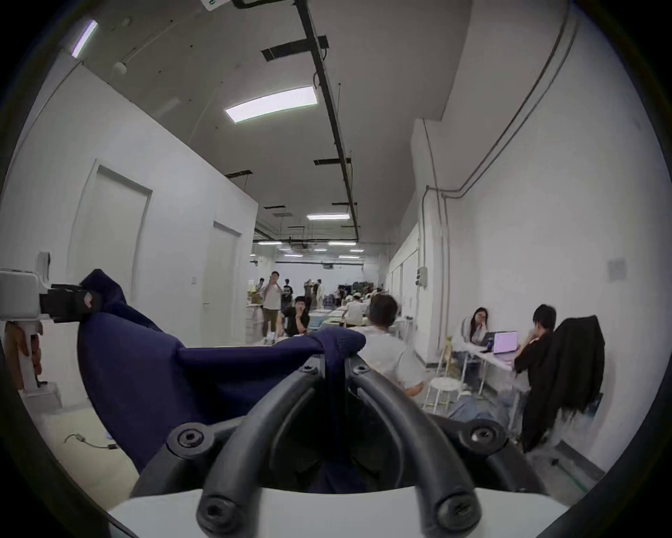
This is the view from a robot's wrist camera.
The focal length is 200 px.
farther item, the surface at <257, 178> vs the surface at <407, 161> = surface at <257, 178>
depth of the surface at <254, 166> (m) = 5.8
the surface at <217, 160> vs the surface at <417, 347> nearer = surface at <417, 347>
the surface at <371, 130> vs the surface at <270, 153> nearer camera = surface at <371, 130>
straight-line distance the surface at <254, 166> to the surface at <417, 347> (m) = 7.1
